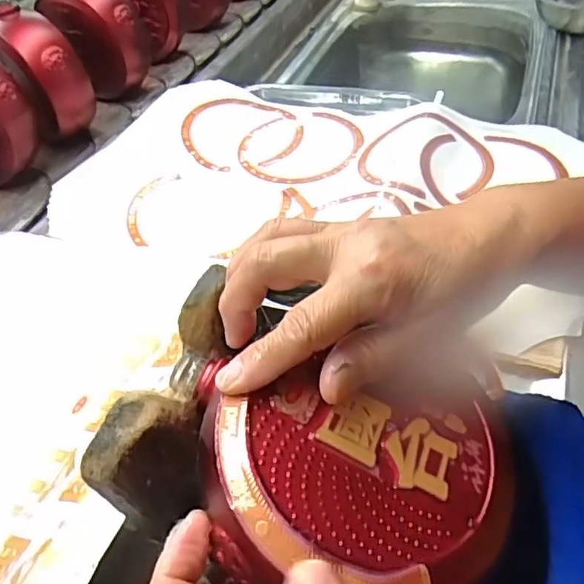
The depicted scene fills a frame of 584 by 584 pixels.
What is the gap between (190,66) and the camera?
29.92 inches

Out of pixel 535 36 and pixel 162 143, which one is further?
pixel 535 36

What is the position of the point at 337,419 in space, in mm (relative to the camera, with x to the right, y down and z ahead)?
(20, 54, 238)

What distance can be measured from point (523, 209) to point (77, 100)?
520 millimetres

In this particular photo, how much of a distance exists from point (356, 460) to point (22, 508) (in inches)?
7.80

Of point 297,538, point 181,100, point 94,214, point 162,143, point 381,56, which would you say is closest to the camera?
point 297,538

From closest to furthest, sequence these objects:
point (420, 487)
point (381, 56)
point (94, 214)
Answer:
point (420, 487) < point (94, 214) < point (381, 56)

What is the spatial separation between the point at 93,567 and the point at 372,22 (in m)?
0.912

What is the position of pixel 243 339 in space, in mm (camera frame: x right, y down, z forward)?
(-23, 22, 262)

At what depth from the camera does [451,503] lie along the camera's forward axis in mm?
225

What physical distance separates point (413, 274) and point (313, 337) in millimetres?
49

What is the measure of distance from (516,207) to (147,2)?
671mm

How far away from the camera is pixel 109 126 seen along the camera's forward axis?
2.248 feet

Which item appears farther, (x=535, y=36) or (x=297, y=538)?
(x=535, y=36)

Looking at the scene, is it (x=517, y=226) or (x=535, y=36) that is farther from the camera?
(x=535, y=36)

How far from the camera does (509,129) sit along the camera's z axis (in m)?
0.585

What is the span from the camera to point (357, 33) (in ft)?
2.972

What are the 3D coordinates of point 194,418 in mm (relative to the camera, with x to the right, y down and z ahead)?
(-46, 60, 270)

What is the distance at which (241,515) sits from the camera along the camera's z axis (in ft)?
0.690

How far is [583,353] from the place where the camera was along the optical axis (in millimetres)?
383

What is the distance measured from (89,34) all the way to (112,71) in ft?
0.162

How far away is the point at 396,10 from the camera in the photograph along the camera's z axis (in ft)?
2.968

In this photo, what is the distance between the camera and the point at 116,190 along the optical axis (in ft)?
1.820
